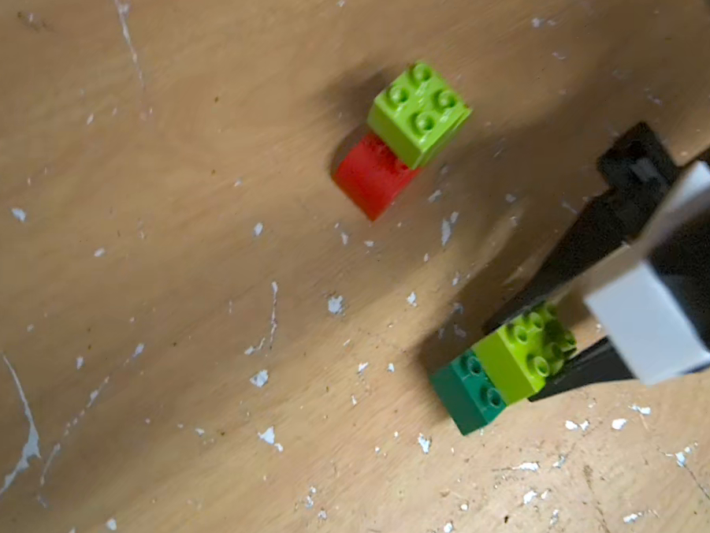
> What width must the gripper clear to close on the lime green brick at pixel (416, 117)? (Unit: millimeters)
Around 36 millimeters, I'd say.
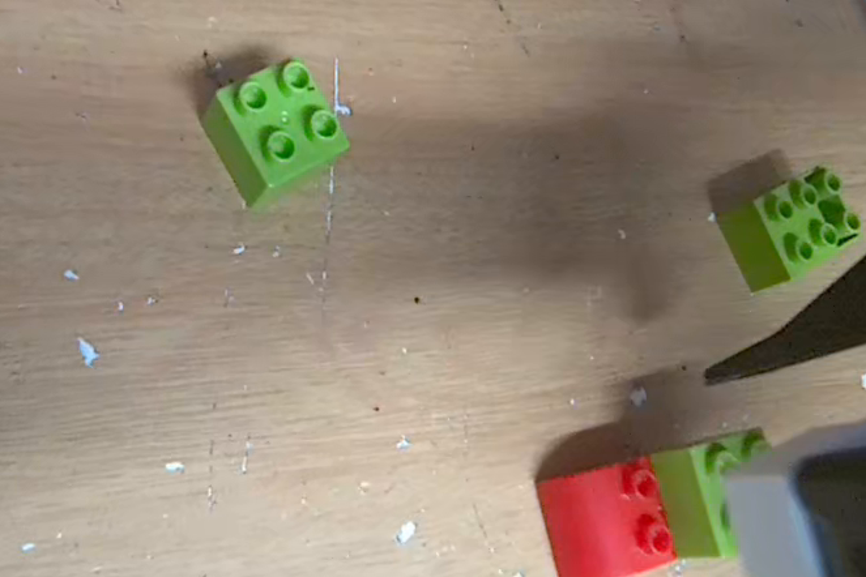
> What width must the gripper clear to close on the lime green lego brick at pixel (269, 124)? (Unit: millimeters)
Around 37 millimeters, I'd say.
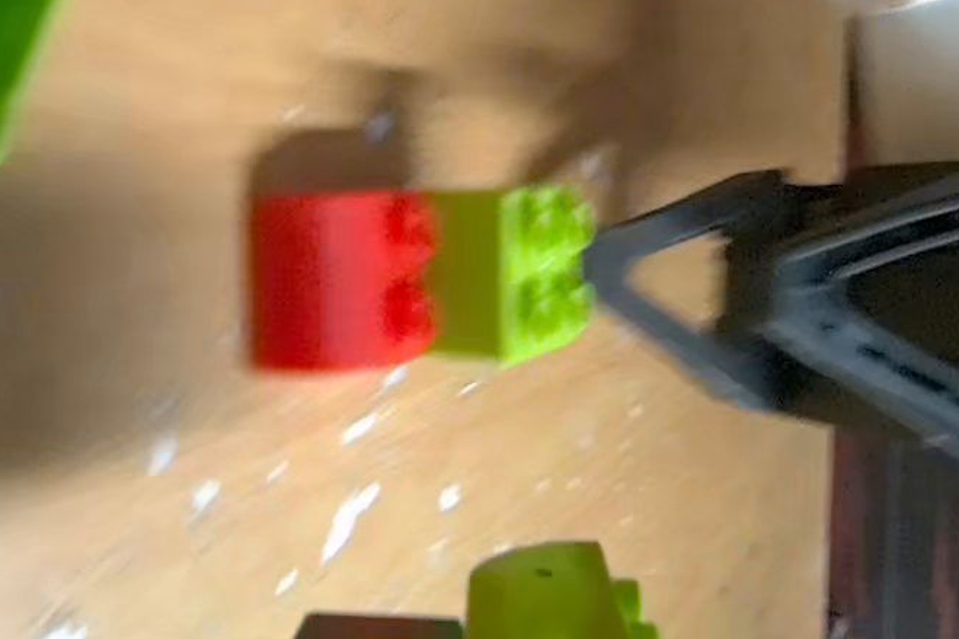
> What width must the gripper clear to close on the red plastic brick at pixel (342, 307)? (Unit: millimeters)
Around 34 millimeters, I'd say.
